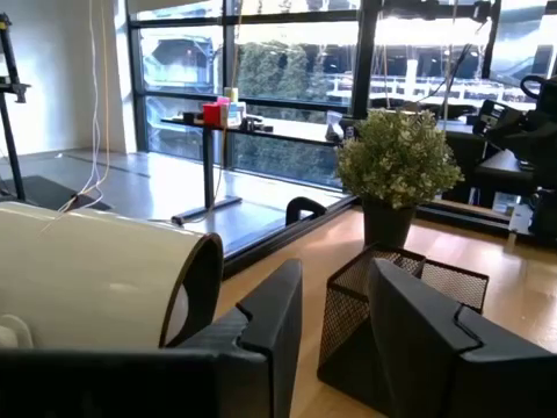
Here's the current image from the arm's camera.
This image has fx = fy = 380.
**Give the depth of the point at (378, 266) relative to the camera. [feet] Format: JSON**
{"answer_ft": 0.3}

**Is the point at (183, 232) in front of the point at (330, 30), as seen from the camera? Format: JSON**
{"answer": true}

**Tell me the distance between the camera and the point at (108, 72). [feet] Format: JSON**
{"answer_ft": 15.1}

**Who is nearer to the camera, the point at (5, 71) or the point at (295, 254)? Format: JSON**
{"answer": "point at (295, 254)"}

